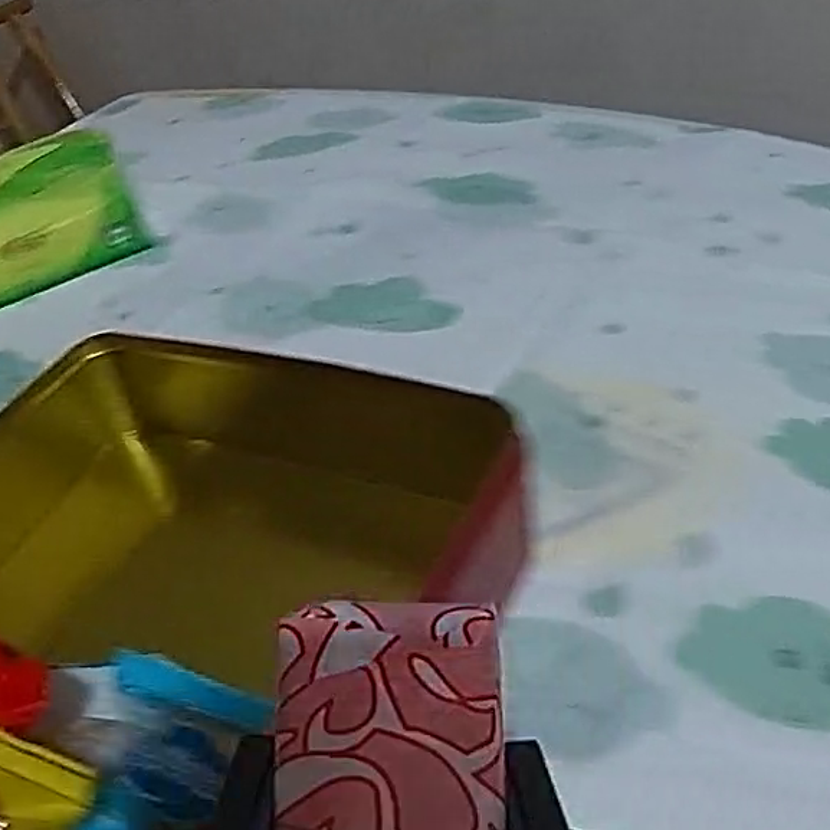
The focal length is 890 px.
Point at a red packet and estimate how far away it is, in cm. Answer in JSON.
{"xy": [389, 730], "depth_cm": 10.9}
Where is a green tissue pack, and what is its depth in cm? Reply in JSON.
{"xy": [38, 217], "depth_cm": 44.0}
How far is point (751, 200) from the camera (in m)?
0.41
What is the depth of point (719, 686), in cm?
22.6
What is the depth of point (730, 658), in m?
0.23
